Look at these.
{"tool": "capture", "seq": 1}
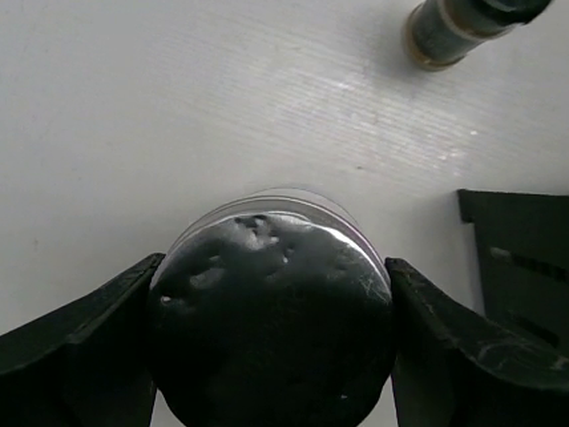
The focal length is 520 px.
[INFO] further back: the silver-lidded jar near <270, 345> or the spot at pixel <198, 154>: spot at pixel <198, 154>
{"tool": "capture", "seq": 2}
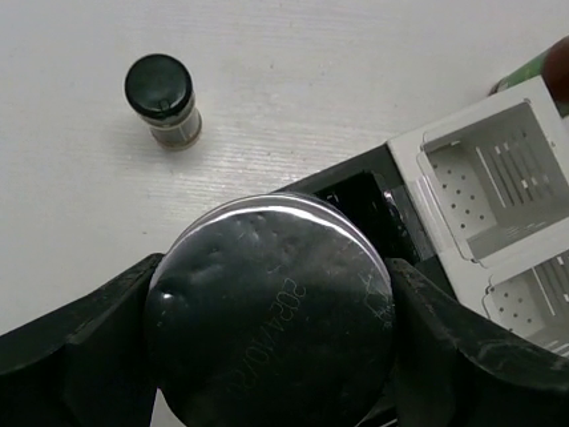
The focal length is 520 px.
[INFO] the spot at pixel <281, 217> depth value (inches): 4.6
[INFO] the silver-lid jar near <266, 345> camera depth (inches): 4.5
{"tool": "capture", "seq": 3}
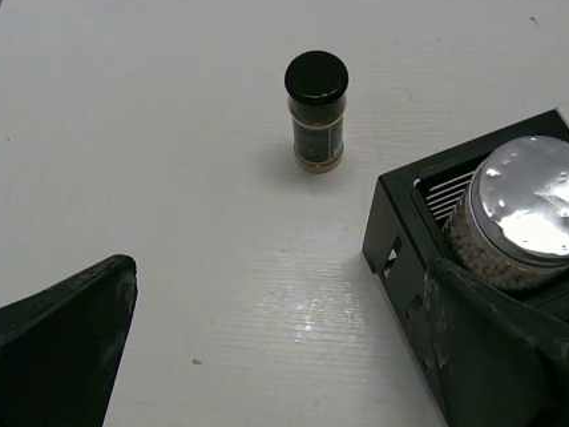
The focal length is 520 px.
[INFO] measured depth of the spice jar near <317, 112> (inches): 13.3
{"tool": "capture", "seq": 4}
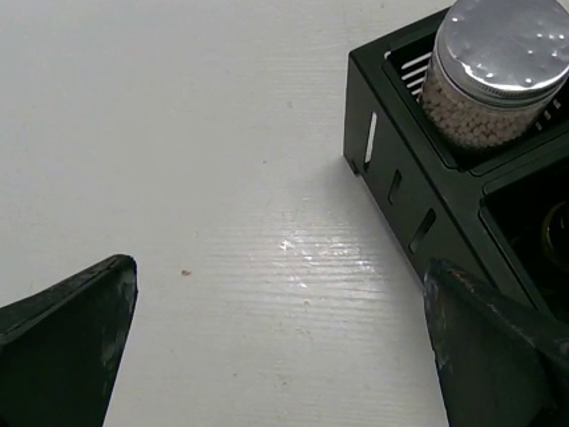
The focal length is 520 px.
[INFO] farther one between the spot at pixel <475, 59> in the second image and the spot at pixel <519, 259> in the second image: spot at pixel <475, 59> in the second image
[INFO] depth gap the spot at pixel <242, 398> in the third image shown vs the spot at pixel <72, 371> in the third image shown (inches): 9.9
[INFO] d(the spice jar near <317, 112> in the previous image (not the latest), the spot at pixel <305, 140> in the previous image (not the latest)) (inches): 1.7
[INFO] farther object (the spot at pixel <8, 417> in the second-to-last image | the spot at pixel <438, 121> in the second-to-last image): spot at pixel <438, 121> in the second-to-last image
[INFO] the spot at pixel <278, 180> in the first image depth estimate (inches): 12.2
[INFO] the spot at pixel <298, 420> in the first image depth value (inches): 4.6
